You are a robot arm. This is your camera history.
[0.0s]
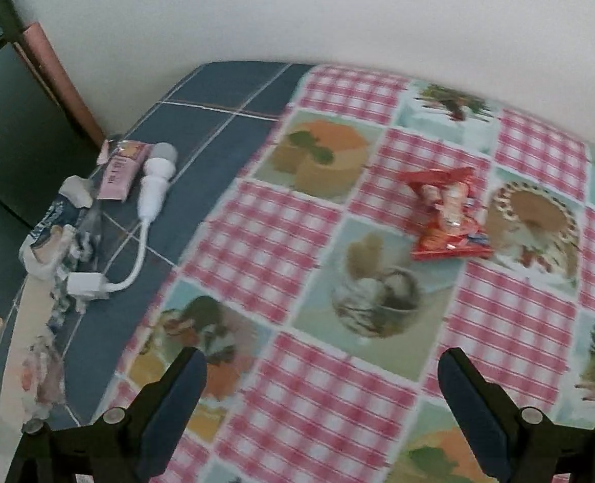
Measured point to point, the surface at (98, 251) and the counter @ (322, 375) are 31.5 cm apart.
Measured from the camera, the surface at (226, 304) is 27.5 cm away.
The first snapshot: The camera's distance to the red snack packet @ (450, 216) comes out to 23.1 cm.
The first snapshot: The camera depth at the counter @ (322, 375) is 22.7 cm.
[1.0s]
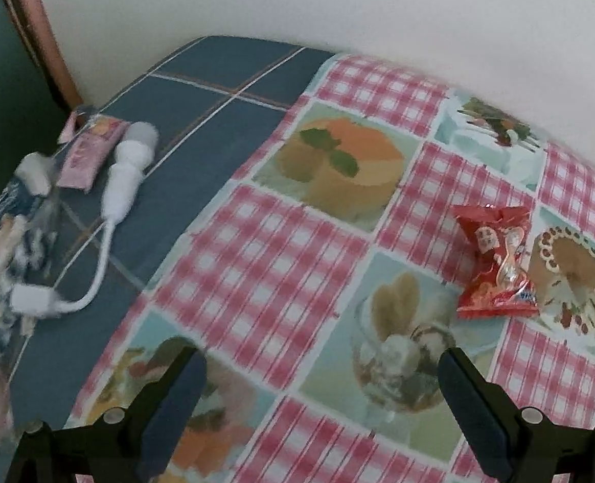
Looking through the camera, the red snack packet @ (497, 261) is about 17.2 cm away.
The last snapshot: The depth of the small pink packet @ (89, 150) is 27.6 cm.
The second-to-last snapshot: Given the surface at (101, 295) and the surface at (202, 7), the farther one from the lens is the surface at (202, 7).
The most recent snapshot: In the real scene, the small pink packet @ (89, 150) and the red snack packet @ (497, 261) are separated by 38.4 cm, point to point.
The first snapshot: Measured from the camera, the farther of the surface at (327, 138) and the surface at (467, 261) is the surface at (327, 138).
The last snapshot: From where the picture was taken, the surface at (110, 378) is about 19.0 cm away.
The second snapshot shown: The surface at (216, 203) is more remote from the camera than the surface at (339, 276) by 4.0 cm.
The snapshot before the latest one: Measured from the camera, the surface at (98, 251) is 34.7 cm away.
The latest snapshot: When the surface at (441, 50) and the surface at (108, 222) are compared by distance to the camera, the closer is the surface at (108, 222).
